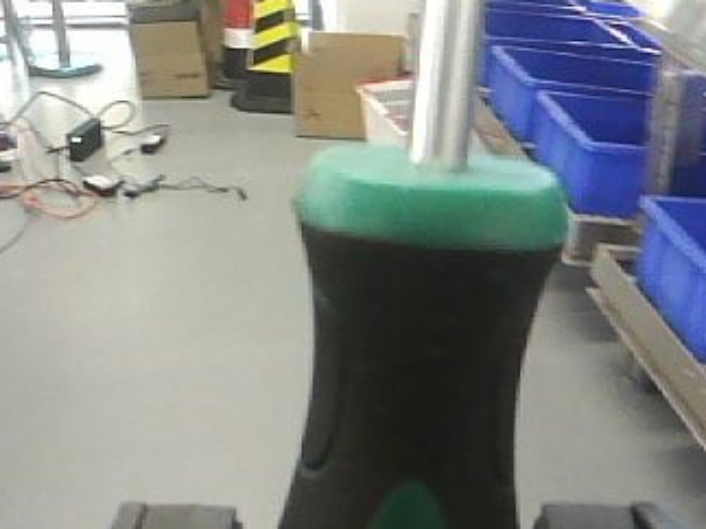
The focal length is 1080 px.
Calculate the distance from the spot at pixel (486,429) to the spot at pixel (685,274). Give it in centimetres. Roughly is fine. 171
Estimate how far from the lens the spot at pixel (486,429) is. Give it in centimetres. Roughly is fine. 10
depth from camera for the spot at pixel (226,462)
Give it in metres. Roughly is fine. 2.04
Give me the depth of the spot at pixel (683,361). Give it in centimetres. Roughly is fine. 169
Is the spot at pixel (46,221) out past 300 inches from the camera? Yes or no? No
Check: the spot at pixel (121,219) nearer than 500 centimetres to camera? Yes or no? Yes
